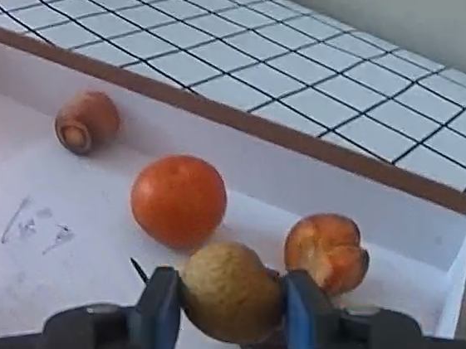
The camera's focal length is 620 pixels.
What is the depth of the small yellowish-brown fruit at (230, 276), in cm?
14.3
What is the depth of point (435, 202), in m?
0.276
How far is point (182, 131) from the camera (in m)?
0.324
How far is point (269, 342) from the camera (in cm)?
22.0
